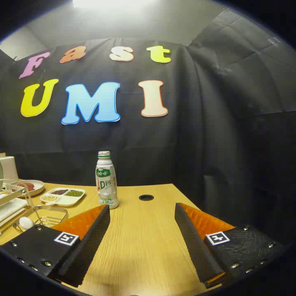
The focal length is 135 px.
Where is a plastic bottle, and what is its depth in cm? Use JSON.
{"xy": [106, 178], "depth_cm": 36.0}
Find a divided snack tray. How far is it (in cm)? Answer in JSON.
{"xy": [63, 196], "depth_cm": 36.9}
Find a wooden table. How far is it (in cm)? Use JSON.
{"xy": [142, 242], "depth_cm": 19.5}
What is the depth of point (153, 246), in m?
0.181
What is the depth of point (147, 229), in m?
0.244
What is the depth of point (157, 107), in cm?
76.6
